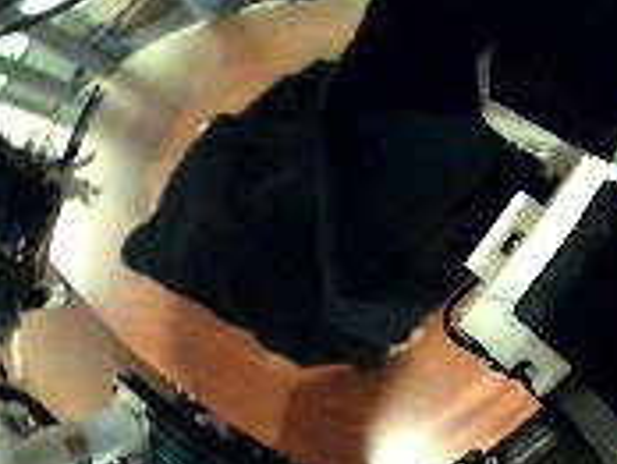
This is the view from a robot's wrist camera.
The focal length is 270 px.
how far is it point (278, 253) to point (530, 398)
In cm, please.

27.3

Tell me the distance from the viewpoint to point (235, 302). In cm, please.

27.6

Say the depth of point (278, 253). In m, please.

0.268

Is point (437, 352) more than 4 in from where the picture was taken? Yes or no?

yes

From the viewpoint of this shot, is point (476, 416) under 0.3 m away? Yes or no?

yes

